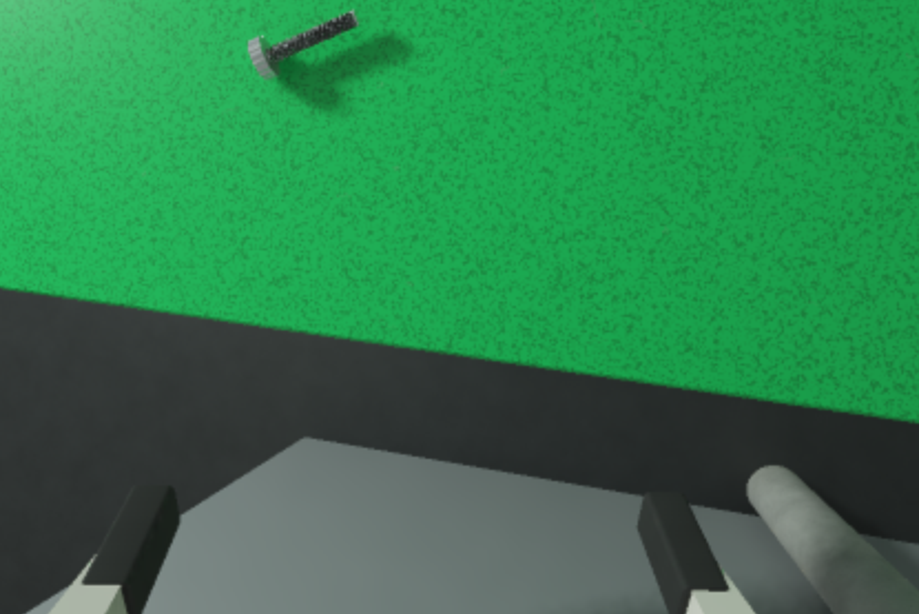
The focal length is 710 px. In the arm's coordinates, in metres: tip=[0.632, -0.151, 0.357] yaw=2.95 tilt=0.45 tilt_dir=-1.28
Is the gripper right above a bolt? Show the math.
Bolt: pixel (297, 43)
Going straight down, the gripper lands at: (520, 345)
Offset right in the picture ≈ -0.134 m
Offset up in the picture ≈ 0.173 m
Picture right, in the arm's axes = (cos(yaw), sin(yaw)) = (cos(2.95), sin(2.95)) = (-0.982, 0.190)
Picture up, in the arm's axes = (-sin(yaw), cos(yaw)) = (-0.190, -0.982)
Move = offset right * picture right + offset up * picture up = -0.134 * (-0.982, 0.190) + 0.173 * (-0.190, -0.982) = (0.099, -0.195) m
Goal = tip + move = (0.632, -0.151) + (0.099, -0.195) = (0.731, -0.346) m
Distance to move = sqrt(0.099^2 + (-0.195)^2) = 0.219 m
Lined up (within 0.02 m)? 0.219 >= 0.02, so no
